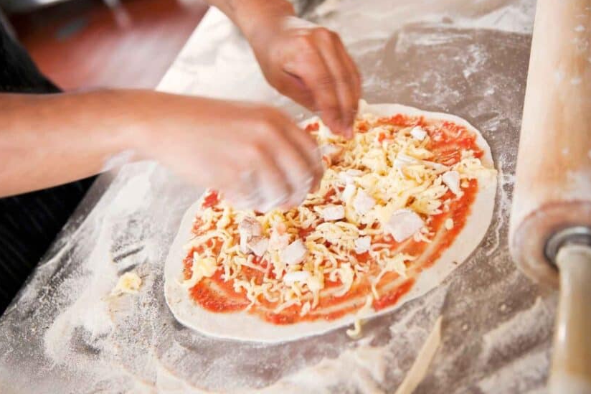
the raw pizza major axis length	290 mm
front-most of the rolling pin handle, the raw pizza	the rolling pin handle
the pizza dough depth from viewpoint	645 mm
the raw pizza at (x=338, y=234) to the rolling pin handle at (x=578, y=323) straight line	231 mm
